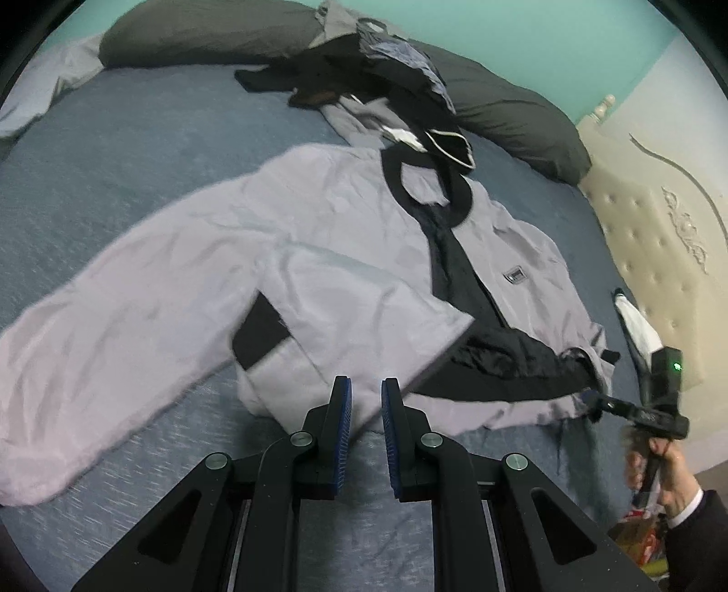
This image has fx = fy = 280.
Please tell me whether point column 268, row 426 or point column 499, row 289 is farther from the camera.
Point column 499, row 289

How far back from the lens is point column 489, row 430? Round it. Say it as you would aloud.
Twenty-nine centimetres

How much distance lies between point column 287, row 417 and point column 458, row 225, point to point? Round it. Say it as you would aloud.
Thirty-seven centimetres

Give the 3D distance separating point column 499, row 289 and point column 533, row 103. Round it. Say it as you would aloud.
Eighty-eight centimetres

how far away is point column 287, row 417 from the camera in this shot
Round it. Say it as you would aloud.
Eighteen centimetres

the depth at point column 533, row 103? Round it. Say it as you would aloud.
Sixty-eight centimetres

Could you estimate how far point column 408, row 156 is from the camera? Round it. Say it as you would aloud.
Forty-four centimetres

